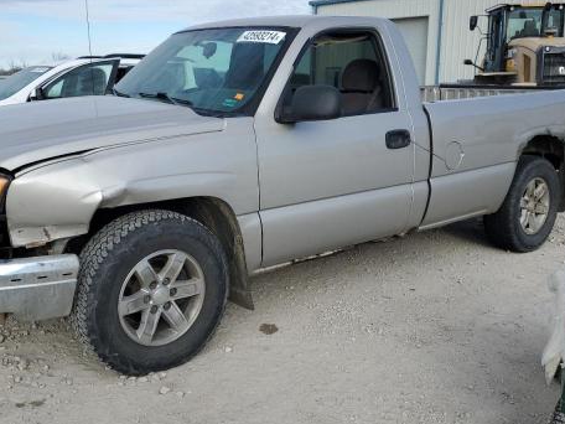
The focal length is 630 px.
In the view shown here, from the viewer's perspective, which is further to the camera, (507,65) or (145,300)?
(507,65)

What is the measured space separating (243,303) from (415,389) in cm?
109

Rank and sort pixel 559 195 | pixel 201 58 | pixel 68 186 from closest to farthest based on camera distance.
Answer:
pixel 68 186
pixel 201 58
pixel 559 195

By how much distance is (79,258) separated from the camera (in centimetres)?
309

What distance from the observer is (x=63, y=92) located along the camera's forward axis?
294 inches

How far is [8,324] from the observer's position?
3946mm

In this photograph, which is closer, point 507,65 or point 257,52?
point 257,52

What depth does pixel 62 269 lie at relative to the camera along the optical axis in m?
2.92

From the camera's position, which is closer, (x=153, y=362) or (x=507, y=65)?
(x=153, y=362)

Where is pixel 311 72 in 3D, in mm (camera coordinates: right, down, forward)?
(204, -982, 4389)

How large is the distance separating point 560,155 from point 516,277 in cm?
140

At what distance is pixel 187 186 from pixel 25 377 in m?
1.36

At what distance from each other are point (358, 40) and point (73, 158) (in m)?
2.31

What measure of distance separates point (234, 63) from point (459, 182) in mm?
1957

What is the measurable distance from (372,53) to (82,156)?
2.35m

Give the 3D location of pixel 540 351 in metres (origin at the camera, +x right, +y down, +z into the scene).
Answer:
(1.54, 0.83, 3.84)

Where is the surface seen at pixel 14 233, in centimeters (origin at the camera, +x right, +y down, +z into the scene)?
(-125, 10, 287)

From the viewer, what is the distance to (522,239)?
557 centimetres

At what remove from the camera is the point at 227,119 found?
11.4ft

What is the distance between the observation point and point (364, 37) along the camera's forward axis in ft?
14.4

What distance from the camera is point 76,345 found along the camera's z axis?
3.73 m

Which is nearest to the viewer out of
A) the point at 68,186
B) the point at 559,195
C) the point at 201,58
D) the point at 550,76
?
the point at 68,186

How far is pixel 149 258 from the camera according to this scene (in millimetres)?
3199
